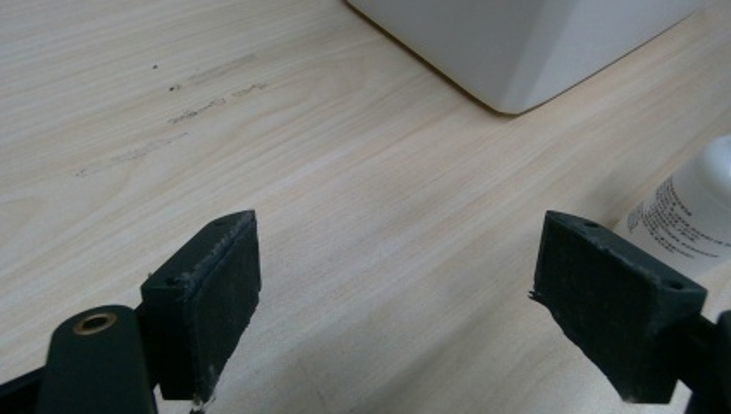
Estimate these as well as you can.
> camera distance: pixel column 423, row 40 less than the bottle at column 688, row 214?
nope
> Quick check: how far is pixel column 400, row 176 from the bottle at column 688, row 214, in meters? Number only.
0.100
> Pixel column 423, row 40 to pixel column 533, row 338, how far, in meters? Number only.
0.153
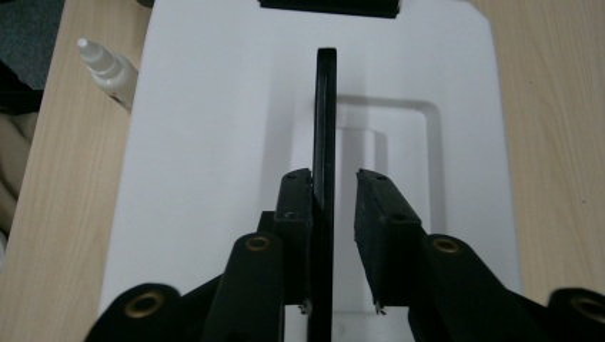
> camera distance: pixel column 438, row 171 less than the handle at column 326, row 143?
nope
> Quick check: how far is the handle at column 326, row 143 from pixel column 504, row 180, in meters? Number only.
0.099
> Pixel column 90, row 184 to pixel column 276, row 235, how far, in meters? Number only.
0.267
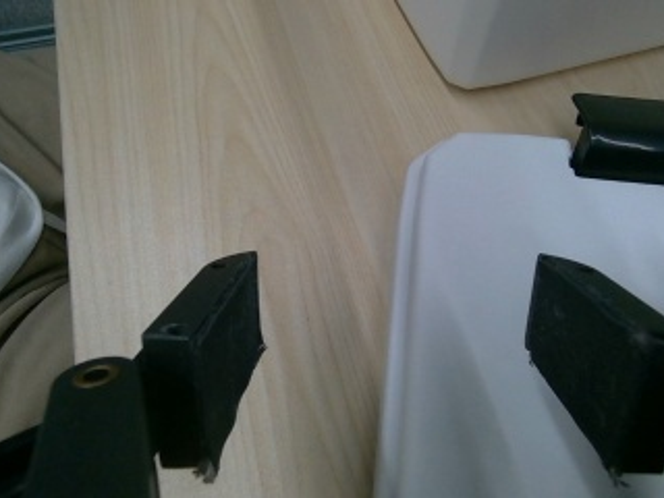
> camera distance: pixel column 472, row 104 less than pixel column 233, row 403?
nope
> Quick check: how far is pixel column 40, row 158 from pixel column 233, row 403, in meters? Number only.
0.302
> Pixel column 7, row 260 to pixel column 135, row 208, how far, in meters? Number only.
0.134
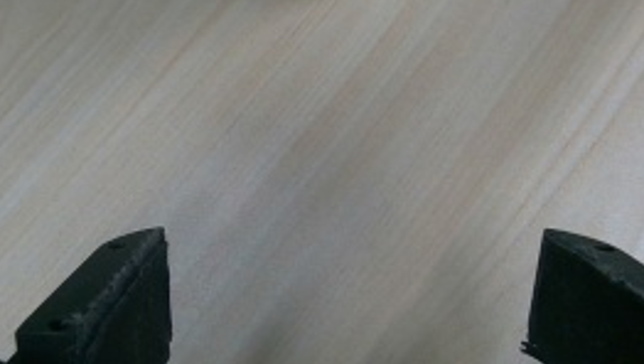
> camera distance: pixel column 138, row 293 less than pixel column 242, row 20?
yep
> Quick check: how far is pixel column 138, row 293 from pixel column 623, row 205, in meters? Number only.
0.120
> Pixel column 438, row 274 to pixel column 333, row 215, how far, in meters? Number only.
0.031
